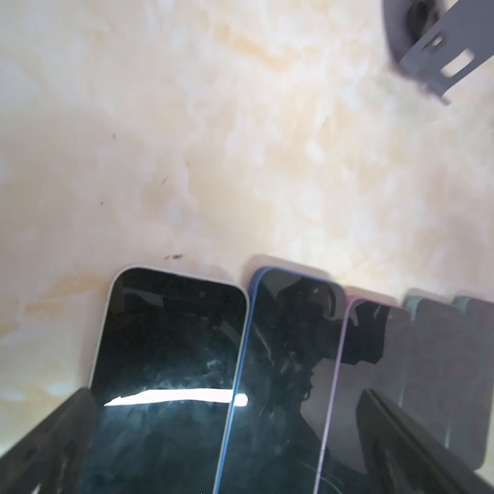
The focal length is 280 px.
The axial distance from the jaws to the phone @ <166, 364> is 3.5 centimetres.
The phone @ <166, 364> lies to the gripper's left.
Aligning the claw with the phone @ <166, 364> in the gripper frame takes 2.8 centimetres to the left and 2.0 centimetres down.
